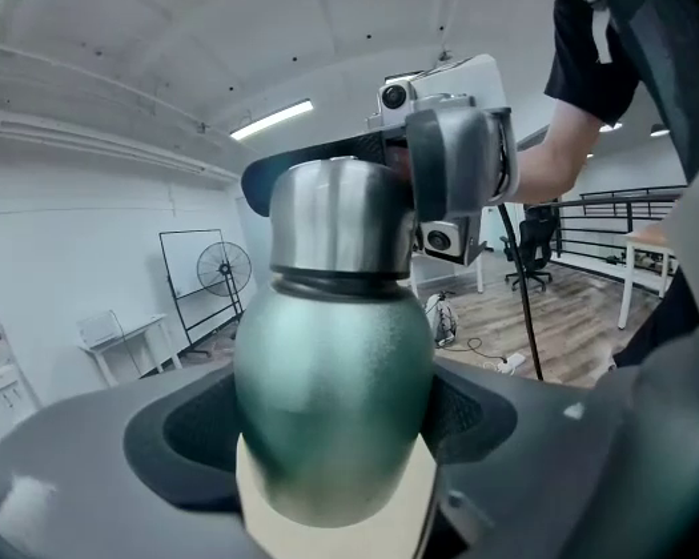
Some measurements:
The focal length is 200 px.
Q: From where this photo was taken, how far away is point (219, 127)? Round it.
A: Around 249 cm.
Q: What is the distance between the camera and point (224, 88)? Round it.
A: Around 184 cm.
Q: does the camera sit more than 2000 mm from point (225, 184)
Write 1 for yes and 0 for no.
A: 1
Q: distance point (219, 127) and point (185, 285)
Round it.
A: Around 278 cm.
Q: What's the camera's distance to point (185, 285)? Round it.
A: Around 219 cm.
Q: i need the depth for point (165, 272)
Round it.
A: Around 212 cm.
